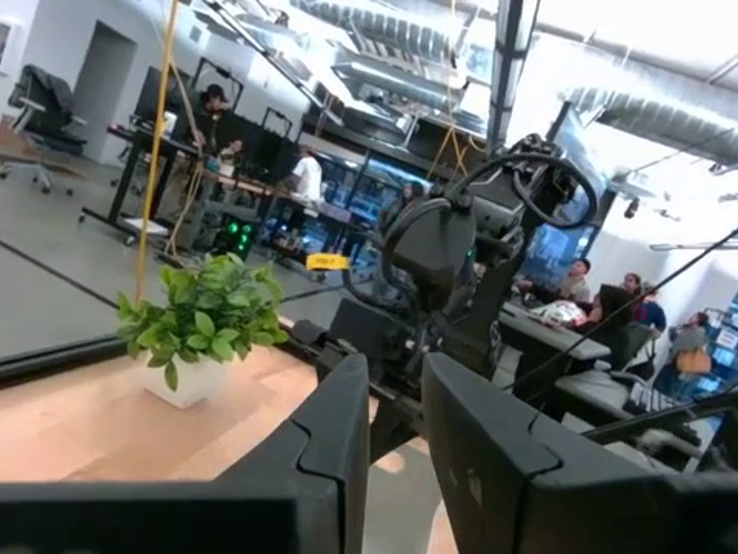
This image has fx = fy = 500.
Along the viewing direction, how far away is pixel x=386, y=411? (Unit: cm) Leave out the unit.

38.4

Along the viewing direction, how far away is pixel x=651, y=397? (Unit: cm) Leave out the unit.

133.4

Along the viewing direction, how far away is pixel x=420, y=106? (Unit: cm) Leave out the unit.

470.1

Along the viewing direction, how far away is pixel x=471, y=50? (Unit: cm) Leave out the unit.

390.9

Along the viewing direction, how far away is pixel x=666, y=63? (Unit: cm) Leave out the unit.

346.9

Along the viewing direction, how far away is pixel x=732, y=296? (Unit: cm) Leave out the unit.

396.8

